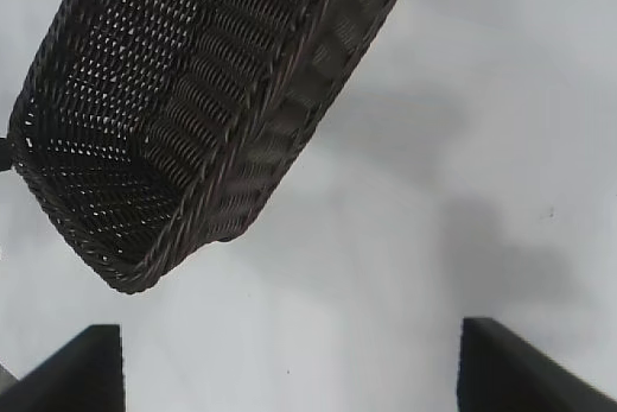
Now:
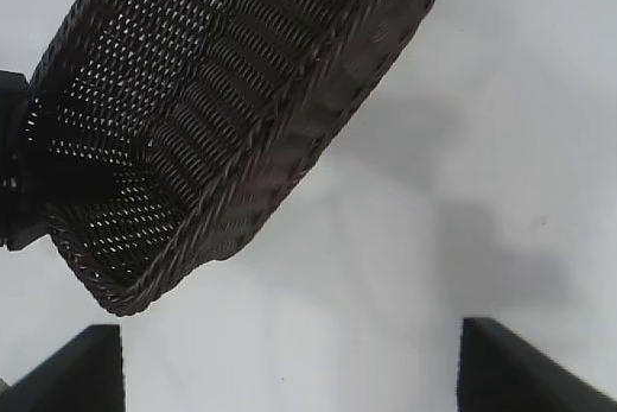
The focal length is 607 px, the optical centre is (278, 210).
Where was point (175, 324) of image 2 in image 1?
[177, 318]
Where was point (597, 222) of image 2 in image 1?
[602, 217]
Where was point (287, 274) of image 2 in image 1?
[289, 269]
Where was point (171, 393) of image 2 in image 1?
[174, 387]
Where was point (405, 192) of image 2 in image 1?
[407, 186]
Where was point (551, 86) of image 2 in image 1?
[556, 77]
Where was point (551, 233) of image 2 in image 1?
[555, 228]
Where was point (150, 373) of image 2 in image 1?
[152, 366]
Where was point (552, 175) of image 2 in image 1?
[557, 169]
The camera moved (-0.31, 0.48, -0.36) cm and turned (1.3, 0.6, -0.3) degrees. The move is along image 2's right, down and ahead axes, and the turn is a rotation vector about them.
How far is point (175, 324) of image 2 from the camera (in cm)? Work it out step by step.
Same point in image 1: (177, 318)
Lens distortion: small
With the camera's turn undone = (177, 318) rotated by (-1.3, -0.6, 0.3) degrees = (169, 332)
Shift in y = 332 - 324 = 8 px, too small to triangulate
Depth: about 44.1 cm
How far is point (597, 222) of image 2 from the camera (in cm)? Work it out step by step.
Same point in image 1: (602, 217)
Lens distortion: small
With the camera's turn undone = (602, 217) rotated by (-1.3, -0.6, 0.3) degrees = (594, 232)
Shift in y = 232 - 222 = 10 px
Pixels from centre = 232 - 210 = 22 px
Depth = (focal length * move down - pixels from centre * move ahead) / shift = (607 * 0.48 - 22 * (-0.36)) / 10 = (291.36 - (-7.92)) / 10 = 299.28 / 10 = 29.9 cm
